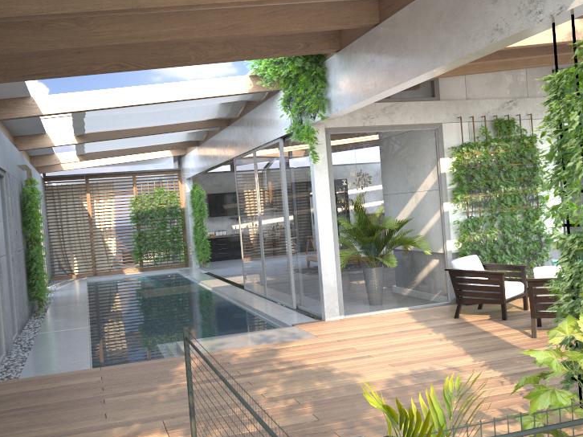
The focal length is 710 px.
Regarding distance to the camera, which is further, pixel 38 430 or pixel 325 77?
pixel 325 77

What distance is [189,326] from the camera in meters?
10.9

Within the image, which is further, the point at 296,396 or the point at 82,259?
the point at 82,259

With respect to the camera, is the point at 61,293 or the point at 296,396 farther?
the point at 61,293

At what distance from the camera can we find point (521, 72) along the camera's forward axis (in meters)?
10.7

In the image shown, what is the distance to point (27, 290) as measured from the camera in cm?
1288

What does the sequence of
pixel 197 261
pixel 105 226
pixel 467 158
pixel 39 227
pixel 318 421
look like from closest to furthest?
pixel 318 421, pixel 467 158, pixel 39 227, pixel 197 261, pixel 105 226

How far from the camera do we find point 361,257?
32.8 ft

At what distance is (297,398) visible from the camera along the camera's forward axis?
19.6 feet

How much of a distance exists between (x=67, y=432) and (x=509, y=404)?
3.38 meters

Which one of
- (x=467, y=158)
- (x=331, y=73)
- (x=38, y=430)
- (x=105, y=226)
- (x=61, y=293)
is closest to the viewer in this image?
(x=38, y=430)

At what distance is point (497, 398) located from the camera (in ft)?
17.9

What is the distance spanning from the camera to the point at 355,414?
5.37m

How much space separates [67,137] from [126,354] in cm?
650

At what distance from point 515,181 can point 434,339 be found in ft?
11.9

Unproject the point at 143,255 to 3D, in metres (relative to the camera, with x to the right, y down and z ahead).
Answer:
(-4.59, 1.16, 22.27)

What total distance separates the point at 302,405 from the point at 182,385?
1.53m

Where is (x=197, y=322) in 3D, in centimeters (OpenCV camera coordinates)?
(-146, 163, 1123)

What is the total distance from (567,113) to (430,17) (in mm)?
1921

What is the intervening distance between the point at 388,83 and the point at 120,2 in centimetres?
285

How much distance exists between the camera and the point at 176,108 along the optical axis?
11.8 meters

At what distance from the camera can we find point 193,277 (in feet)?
61.3

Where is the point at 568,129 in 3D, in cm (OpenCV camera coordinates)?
(176, -56, 446)
